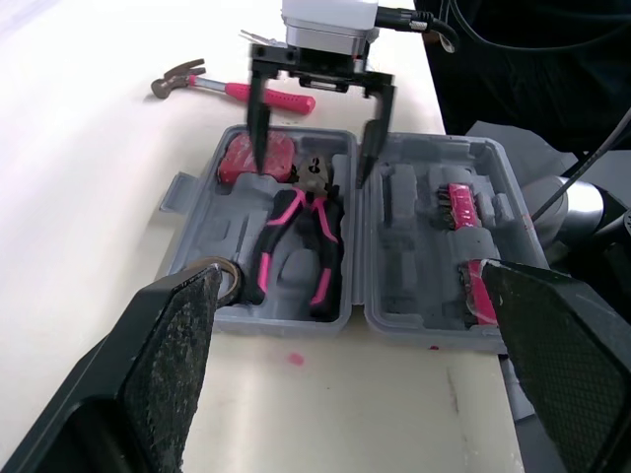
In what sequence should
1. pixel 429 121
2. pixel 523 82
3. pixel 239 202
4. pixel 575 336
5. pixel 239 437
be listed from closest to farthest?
1. pixel 575 336
2. pixel 239 437
3. pixel 239 202
4. pixel 429 121
5. pixel 523 82

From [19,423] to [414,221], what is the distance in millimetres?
265

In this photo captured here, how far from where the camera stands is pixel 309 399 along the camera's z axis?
0.206 meters

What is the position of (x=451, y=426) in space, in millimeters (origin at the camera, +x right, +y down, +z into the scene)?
(69, 96, 199)

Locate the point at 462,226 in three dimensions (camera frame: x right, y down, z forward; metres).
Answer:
(0.101, -0.010, 0.269)

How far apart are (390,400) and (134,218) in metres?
0.228

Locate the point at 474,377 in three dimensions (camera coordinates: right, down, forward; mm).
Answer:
(87, 77, 216)

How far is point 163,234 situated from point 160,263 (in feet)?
0.094

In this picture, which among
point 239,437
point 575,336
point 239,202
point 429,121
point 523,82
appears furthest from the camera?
point 523,82

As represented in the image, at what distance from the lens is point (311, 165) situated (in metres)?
0.311

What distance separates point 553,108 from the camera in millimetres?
798

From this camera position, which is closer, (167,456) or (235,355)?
(167,456)

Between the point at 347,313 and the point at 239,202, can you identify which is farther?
the point at 239,202

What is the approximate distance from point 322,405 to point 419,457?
0.175 ft

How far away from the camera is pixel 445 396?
20.9cm

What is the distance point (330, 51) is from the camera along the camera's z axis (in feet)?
0.719

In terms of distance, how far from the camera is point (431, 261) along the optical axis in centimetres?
25.7

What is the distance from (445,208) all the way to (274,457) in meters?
0.201

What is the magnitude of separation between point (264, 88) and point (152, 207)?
130mm

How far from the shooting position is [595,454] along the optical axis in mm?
63

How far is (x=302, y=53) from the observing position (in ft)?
0.768

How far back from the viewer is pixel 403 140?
33.3 centimetres

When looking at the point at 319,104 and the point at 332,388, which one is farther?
the point at 319,104
